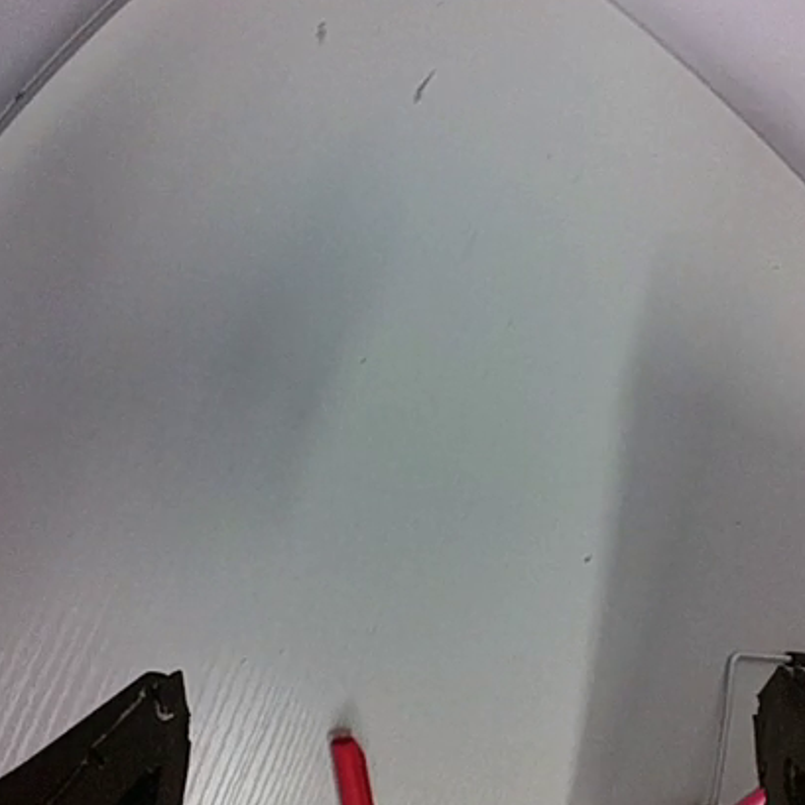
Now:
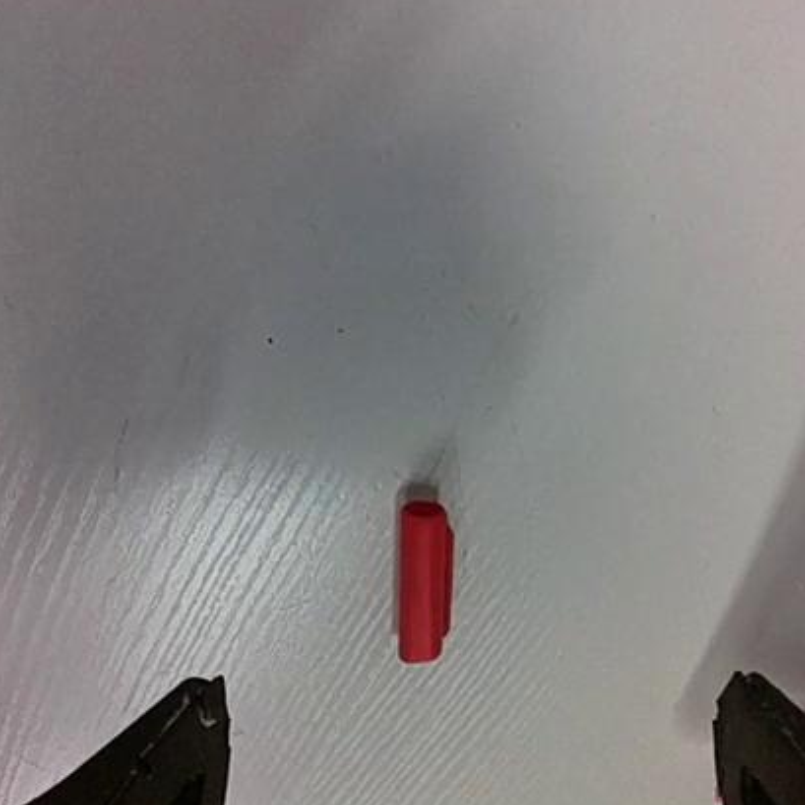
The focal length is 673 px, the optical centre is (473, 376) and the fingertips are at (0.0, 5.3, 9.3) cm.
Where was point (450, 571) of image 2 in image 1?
[366, 774]
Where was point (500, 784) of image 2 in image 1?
out of view
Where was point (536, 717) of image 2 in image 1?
out of view
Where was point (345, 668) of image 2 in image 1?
out of view
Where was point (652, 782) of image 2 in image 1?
out of view
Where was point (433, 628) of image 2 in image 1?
out of view
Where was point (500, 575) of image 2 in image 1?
[401, 775]
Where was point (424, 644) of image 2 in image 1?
out of view
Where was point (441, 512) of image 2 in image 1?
[354, 742]
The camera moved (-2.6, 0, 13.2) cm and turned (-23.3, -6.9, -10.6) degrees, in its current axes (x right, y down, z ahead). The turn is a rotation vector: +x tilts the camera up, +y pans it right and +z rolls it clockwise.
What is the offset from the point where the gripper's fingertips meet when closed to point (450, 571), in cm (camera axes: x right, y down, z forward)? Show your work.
Match in image 1: (366, 774)
Lens distortion: too large to triangulate
Depth by eye ~ 16.2 cm
Right of the camera = (x - centre x) * depth / focal length = (450 - 473) * 16.2 / 673 = -0.6 cm
Down from the camera = (y - centre y) * depth / focal length = (571 - 376) * 16.2 / 673 = 4.7 cm
From the fingertips = (right, down, depth) - fingertips = (-0.6, 4.7, 16.2) - (0.0, 5.3, 9.3) = (-0.6, -0.6, 6.9) cm
If I closed now, would that point be between the fingertips? no
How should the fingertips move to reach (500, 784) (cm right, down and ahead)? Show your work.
Match in image 1: out of view, so can't triangulate
Depth by eye ~ 19.6 cm
Right of the camera ~ 0.9 cm
Down from the camera ~ 13.6 cm
From the fingertips = (right, down, depth) - fingertips = (0.9, 13.6, 19.6) - (0.0, 5.3, 9.3) = (0.9, 8.3, 10.3) cm
If I closed now, would that point be between the fingertips? no
